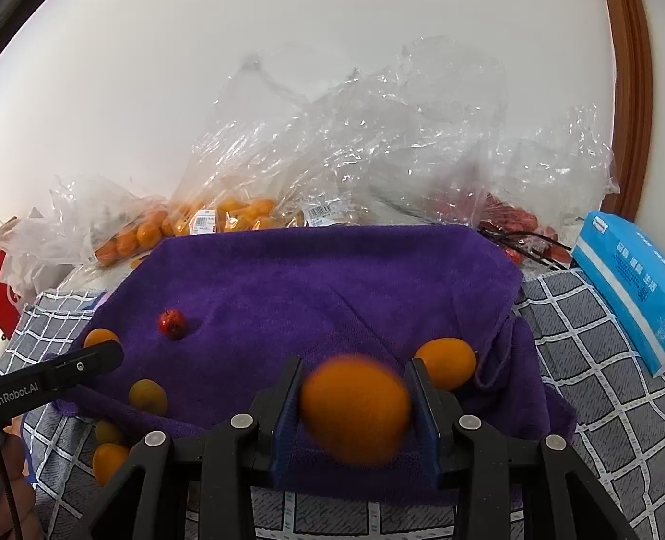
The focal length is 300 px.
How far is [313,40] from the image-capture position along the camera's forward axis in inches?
12.16

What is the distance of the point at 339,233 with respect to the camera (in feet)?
0.894

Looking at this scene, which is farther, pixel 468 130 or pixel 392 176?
pixel 392 176

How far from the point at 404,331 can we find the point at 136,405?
0.609 ft

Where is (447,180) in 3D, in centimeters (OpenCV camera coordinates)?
(10.3, -8.4, 24.7)

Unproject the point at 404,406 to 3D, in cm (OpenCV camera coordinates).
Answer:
(2.4, 4.6, 9.0)

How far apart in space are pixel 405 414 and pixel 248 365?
5.10 inches

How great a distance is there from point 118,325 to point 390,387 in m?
0.251

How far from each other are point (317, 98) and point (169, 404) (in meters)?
0.382

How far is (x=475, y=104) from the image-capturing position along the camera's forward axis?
187 mm

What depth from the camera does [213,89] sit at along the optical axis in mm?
351

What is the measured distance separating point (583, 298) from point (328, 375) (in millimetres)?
230

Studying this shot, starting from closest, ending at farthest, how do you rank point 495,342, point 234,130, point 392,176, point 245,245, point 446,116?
point 495,342 < point 446,116 < point 392,176 < point 245,245 < point 234,130

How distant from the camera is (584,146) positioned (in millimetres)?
240

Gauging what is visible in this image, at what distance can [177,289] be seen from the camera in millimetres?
268

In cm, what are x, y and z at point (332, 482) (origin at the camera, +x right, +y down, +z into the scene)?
(-0.2, 9.2, 10.5)

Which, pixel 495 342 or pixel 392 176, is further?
pixel 392 176

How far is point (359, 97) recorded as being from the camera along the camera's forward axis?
241mm

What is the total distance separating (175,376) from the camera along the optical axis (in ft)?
0.600

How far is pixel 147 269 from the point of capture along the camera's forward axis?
0.872 feet

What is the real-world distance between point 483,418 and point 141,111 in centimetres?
58.6

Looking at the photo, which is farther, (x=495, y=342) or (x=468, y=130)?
(x=468, y=130)

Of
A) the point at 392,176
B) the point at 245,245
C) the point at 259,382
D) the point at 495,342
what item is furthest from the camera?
the point at 245,245
